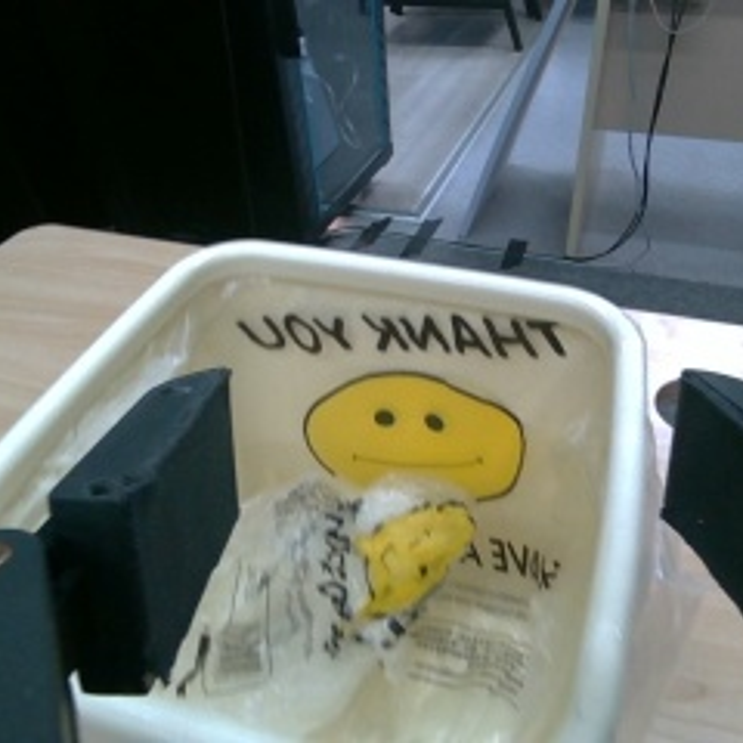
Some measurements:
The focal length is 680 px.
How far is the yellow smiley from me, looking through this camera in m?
0.265 meters.
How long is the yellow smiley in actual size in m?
0.088 meters.
